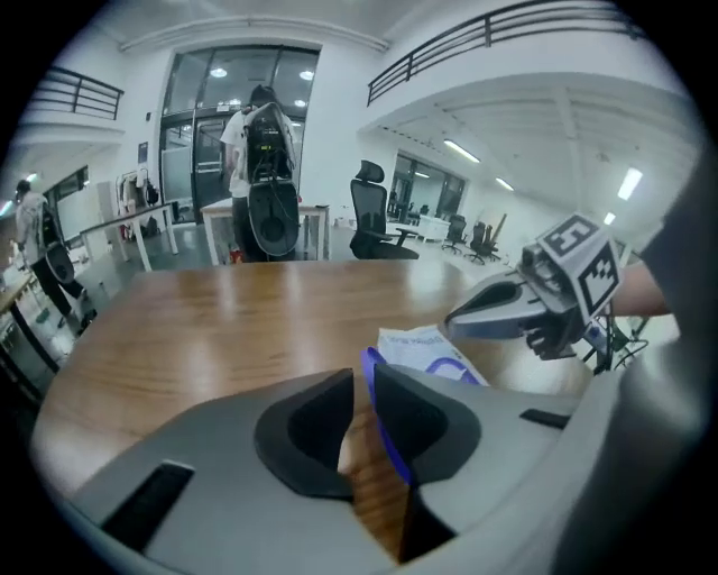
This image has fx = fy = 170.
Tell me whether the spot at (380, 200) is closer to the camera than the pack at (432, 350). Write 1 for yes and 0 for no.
0

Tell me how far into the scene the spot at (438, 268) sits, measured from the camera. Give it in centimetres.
The depth is 53.1 centimetres.

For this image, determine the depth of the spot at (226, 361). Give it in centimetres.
16.5 centimetres.

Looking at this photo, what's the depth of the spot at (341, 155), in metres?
It's 3.058 metres away.

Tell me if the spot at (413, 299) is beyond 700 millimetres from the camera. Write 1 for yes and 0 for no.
0

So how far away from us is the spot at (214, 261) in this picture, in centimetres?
It's roughly 107.9 centimetres from the lens.

